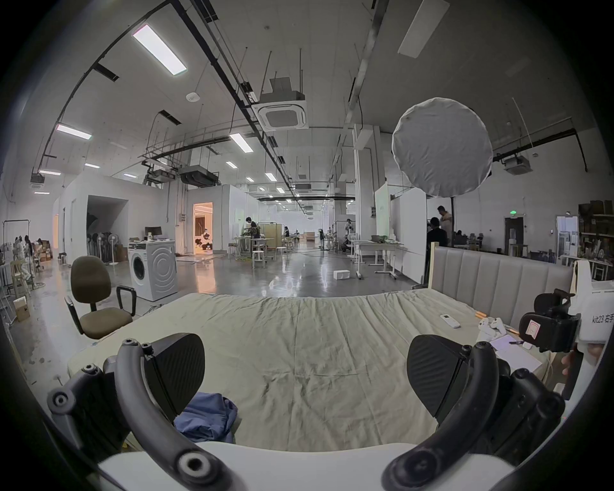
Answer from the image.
what is distance of the point at (186,258) to the camera
A. 146 ft
B. 75 ft
C. 20 ft
D. 38 ft

C

Which is closer to the camera if you compare the point at (436,182) and the point at (373,370)?
A. the point at (373,370)
B. the point at (436,182)

A

distance from camera to the point at (291,252)?
A. 25 ft
B. 39 ft

A

Depth order question: does the point at (387,145) come after the point at (351,286) going away from the camera?
A. No
B. Yes

B

The point at (387,145) is how far from the point at (436,182)?
A. 45 ft
B. 94 ft
C. 197 ft
D. 21 ft

D

Between the point at (291,252) and the point at (186,258), what's the distance?
A. 21 ft
B. 14 ft
C. 6 ft
D. 9 ft

B

What's the 3D distance the point at (351,286) to the point at (373,370)?
A. 9 ft
B. 13 ft

A

